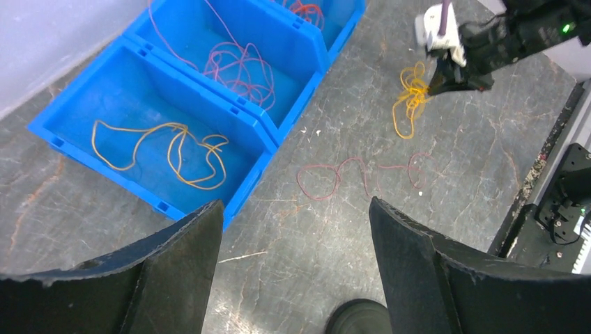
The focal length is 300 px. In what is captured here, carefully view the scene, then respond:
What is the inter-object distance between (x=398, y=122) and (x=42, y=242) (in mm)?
571

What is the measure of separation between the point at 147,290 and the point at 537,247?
2.134ft

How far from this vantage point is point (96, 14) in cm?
44.1

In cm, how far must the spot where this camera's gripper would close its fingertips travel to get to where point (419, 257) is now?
7.1

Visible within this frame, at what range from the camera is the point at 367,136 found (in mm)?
523

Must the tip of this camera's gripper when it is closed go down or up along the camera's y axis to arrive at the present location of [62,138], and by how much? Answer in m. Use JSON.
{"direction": "up", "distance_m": 0.051}

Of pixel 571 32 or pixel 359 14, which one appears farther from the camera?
pixel 359 14

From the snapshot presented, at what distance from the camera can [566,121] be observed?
62.5 cm

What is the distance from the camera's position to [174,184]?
438 mm

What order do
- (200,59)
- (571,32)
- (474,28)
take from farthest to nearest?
(200,59), (474,28), (571,32)

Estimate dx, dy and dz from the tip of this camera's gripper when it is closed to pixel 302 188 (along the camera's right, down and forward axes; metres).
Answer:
(0.005, 0.014, 0.329)

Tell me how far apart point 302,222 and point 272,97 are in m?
0.213

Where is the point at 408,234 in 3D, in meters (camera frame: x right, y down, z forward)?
(0.036, 0.022, 0.098)

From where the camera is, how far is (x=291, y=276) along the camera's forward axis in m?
0.441

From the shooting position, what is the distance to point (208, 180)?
449 millimetres

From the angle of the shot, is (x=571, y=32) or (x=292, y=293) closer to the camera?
(x=571, y=32)

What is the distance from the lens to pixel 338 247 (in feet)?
1.522

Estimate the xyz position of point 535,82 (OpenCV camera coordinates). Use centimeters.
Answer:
(50.0, -18.0, 63.0)

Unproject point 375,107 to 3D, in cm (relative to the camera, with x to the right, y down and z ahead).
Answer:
(13.5, -10.8, 54.1)

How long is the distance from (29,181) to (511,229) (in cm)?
76.8

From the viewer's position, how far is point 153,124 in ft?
1.491

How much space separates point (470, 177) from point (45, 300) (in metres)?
0.604

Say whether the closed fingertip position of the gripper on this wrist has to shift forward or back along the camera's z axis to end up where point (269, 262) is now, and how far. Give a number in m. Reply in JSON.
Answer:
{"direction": "forward", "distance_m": 0.291}

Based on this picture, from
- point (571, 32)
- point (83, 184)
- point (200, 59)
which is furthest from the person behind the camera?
point (200, 59)

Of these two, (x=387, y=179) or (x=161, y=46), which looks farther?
(x=387, y=179)

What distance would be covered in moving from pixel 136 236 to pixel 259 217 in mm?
172

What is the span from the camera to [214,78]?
494 mm
